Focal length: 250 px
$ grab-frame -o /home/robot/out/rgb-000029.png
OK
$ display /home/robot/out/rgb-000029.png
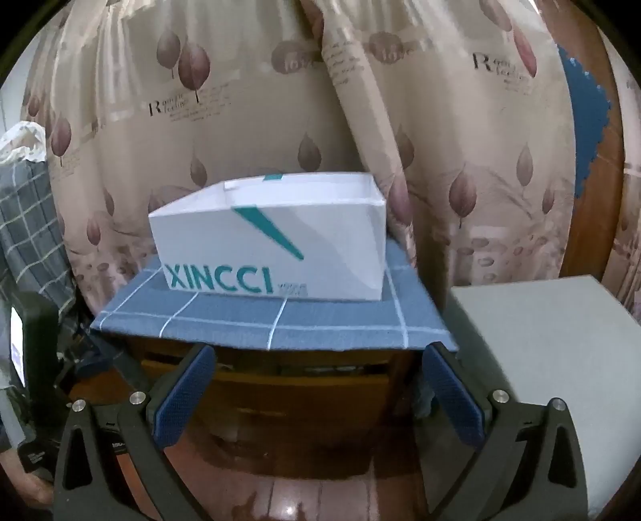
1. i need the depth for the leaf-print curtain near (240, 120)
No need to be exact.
About 0.46 meters
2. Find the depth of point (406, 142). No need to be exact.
About 0.43 meters
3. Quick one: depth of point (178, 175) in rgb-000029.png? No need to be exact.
About 0.54 meters
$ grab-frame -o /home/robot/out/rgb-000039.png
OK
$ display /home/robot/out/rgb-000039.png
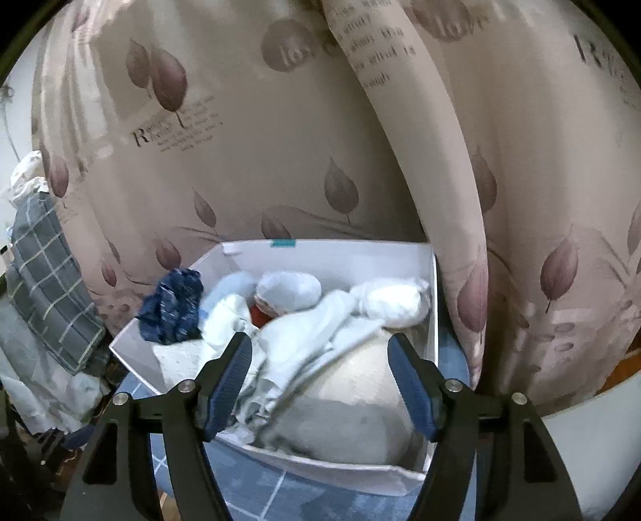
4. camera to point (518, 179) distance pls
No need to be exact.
About 0.23 meters
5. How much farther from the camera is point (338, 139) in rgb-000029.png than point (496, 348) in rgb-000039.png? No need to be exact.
0.10 meters
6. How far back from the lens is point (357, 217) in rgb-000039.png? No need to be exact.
About 0.39 meters
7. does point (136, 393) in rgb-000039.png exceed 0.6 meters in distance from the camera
No
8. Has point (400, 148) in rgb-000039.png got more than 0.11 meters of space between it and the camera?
Yes
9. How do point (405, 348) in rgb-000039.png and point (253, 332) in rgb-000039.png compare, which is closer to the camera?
Point (405, 348) in rgb-000039.png
